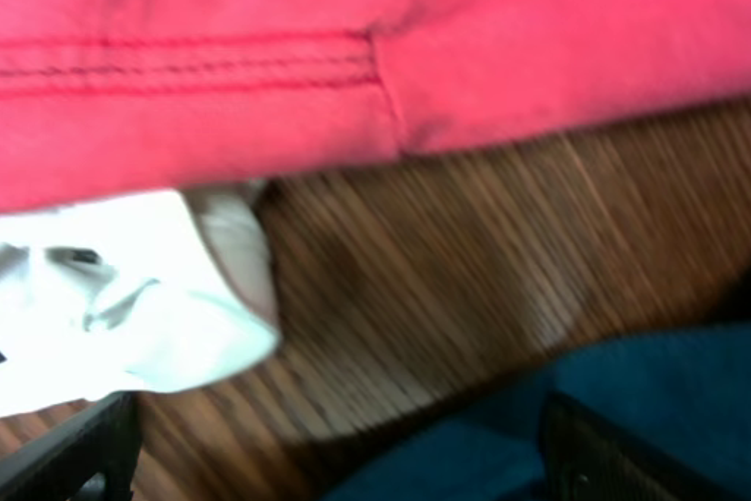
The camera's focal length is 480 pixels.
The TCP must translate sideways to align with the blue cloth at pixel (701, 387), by 6.9 centimetres right.
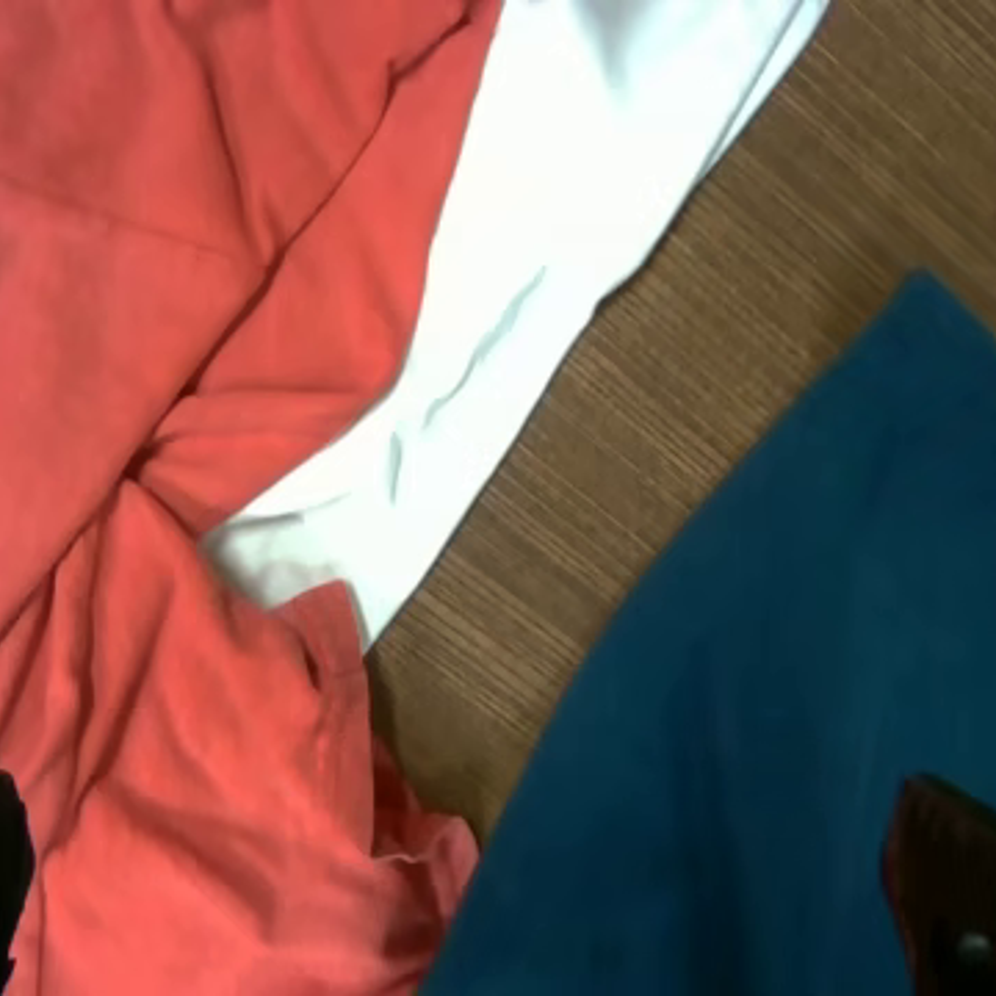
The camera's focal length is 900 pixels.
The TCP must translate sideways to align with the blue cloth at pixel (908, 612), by 13.4 centimetres right.
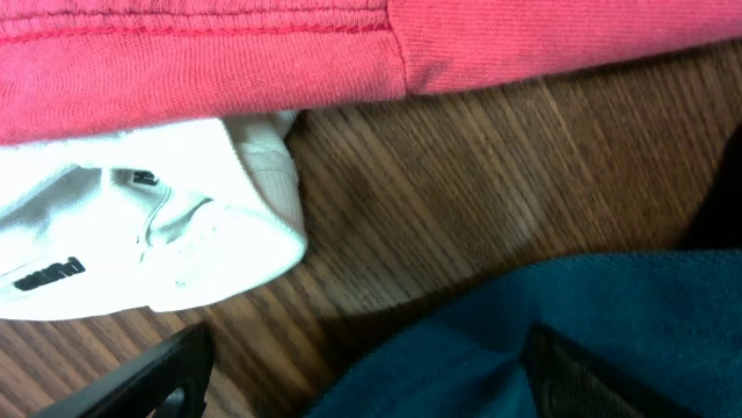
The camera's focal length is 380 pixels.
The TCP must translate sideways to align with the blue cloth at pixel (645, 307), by 6.8 centimetres right.
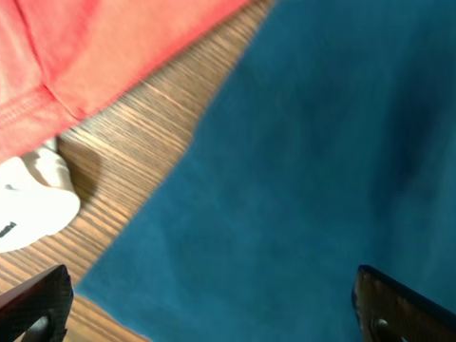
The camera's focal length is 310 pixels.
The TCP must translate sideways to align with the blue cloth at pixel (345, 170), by 5.9 centimetres right.
